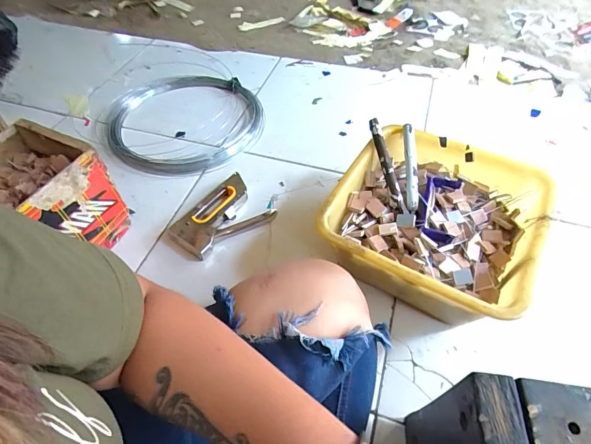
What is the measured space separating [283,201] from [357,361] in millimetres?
375

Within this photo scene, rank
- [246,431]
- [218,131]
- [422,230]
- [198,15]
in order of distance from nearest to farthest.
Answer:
[246,431] → [422,230] → [218,131] → [198,15]

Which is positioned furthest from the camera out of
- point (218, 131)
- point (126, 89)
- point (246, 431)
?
point (126, 89)

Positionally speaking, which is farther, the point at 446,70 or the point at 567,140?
the point at 446,70

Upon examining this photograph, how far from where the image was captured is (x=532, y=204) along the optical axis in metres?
0.580

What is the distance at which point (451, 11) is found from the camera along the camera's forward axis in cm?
148.3

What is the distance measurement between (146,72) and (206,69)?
16.3cm

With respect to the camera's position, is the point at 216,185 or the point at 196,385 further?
the point at 216,185

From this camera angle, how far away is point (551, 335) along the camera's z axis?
527 mm

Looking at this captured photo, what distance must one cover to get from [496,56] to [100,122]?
118.5cm

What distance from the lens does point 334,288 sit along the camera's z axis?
0.417 meters

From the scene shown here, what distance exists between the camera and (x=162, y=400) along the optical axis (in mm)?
257

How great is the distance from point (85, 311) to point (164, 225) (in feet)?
1.445

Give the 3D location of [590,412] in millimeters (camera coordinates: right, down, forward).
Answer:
(221, 143, 294)

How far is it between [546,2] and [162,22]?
1480mm

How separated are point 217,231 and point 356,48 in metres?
1.053

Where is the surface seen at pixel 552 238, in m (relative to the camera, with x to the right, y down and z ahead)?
(0.415, 0.026, 0.630)

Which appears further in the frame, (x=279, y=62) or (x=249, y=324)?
(x=279, y=62)

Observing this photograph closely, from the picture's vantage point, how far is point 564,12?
141.2 centimetres

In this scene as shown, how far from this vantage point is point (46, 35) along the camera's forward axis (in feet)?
3.444

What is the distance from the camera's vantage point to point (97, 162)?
533 mm

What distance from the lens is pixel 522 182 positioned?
0.584 meters

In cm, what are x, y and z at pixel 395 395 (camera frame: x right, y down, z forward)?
(12.9, 22.5, 49.6)
